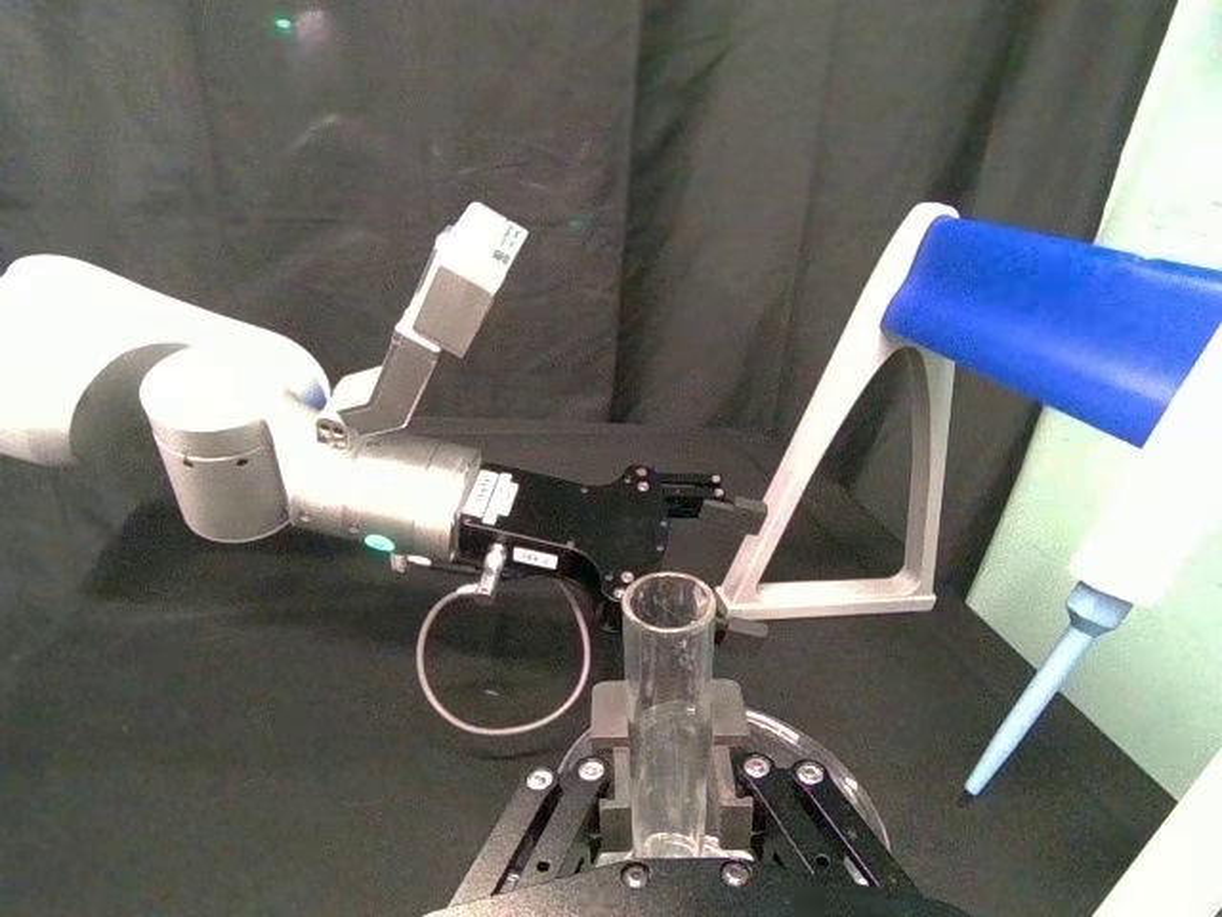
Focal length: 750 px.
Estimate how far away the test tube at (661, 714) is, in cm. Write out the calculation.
Real size ≈ 1.5 cm
Edges: (629, 714), (711, 714)
Size in pixels = 711 - 629 = 82 px
Depth = focal length * real size / size in pixels = 750 * 1.5 / 82 = 13.7 cm
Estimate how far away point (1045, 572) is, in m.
0.886
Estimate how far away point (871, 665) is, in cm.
48.9
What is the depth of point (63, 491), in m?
0.780
